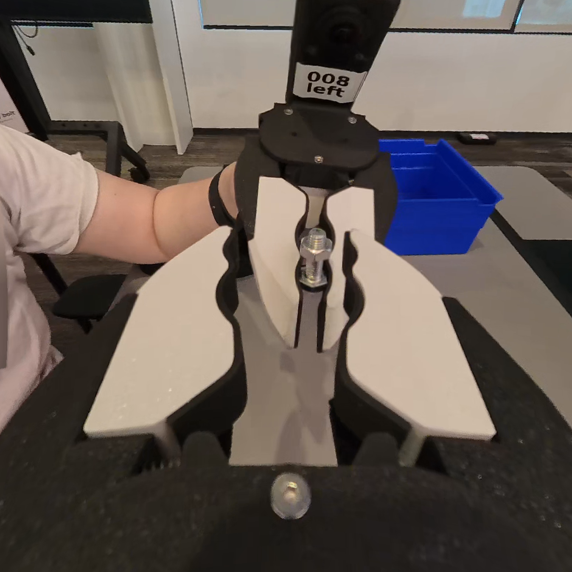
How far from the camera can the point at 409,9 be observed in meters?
2.27

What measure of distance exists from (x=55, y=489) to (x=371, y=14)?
188mm

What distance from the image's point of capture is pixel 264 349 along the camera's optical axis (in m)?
0.40

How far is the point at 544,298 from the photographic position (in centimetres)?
44.2

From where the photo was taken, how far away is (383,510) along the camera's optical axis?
50 millimetres

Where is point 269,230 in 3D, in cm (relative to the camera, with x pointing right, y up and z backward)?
(-0.8, 2.9, -17.2)

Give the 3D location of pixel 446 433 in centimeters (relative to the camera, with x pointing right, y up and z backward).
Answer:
(2.9, -2.6, -6.3)

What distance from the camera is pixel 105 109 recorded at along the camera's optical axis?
103.53 inches

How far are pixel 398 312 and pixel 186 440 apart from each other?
0.06 m

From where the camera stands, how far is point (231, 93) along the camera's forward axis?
2.58m

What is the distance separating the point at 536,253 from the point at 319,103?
47.5 cm

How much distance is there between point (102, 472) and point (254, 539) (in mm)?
27

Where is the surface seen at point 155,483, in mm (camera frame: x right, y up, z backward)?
(-19, -28, -53)

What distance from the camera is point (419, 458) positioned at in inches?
2.61

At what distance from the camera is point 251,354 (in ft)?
1.28

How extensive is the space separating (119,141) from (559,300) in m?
1.82

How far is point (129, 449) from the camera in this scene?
0.06 m
